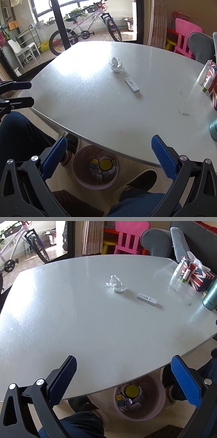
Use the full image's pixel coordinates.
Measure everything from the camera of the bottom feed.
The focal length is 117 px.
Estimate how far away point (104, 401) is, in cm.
51.4
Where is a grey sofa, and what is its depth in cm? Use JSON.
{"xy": [208, 246], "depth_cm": 71.3}
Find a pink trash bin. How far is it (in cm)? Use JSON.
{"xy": [157, 404], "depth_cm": 39.7}
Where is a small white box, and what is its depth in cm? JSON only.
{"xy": [146, 299], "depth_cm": 31.7}
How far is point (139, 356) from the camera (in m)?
0.226
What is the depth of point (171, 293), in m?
0.379
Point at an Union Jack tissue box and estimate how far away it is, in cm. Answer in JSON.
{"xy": [196, 274], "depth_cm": 40.7}
